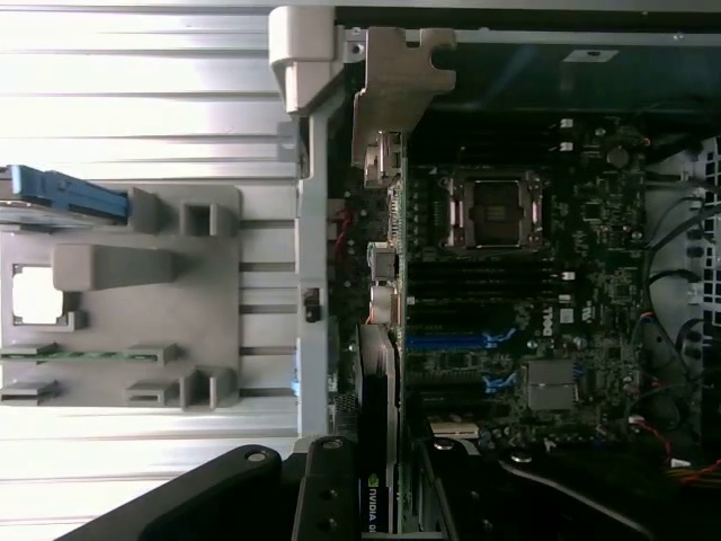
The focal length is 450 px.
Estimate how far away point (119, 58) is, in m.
0.411
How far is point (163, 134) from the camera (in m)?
0.414
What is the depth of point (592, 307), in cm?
41.0
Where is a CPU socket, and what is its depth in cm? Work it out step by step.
Location: (493, 214)
Edges: (450, 212), (541, 210)
Apparent span = √((541 - 450)² + (212 - 210)²) = 91 px
Real span ≈ 8.4 cm
Depth = focal length · real span / apparent span = 450 · 8.4 / 91 = 41.5 cm
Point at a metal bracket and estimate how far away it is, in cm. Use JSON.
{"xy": [403, 81], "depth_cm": 11.5}
